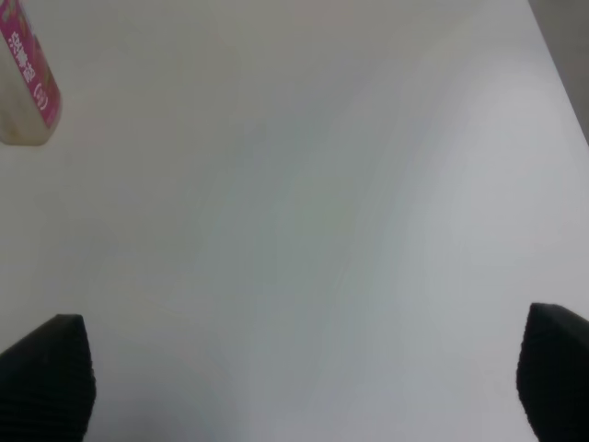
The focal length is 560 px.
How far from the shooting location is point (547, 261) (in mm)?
405

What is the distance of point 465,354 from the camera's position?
35.6 cm

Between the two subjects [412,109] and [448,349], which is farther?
[412,109]

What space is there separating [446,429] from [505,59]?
37.3cm

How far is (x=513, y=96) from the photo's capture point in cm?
51.5

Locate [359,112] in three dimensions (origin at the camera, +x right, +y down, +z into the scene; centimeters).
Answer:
(5.4, -9.4, 48.6)

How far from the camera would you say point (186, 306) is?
1.181 ft

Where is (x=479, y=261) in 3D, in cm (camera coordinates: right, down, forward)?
(12.9, 2.9, 40.0)

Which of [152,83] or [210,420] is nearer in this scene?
[210,420]

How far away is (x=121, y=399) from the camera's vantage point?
32.1 cm

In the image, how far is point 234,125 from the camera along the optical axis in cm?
46.5

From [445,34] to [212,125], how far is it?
0.868ft

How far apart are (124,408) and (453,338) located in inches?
8.04

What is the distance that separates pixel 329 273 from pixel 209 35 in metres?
0.282

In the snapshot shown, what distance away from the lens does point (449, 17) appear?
582 millimetres

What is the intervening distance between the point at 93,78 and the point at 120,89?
2.7 centimetres

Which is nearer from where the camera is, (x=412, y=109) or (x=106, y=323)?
(x=106, y=323)

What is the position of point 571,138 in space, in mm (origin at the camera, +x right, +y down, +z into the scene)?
(236, -71, 487)

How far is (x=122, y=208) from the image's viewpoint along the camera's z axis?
0.403 metres

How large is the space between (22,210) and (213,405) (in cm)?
19.7

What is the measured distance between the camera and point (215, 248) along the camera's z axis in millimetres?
389
